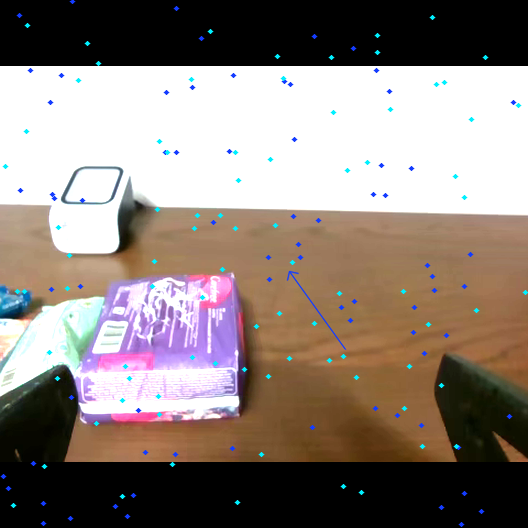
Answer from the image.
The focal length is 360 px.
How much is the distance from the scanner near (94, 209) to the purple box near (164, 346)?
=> about 26.6 centimetres
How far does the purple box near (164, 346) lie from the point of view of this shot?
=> about 25.4 centimetres
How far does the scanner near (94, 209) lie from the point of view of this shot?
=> about 43.9 centimetres
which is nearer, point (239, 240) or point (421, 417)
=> point (421, 417)
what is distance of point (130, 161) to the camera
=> about 56.0 centimetres
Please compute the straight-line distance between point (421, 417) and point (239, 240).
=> about 32.0 centimetres
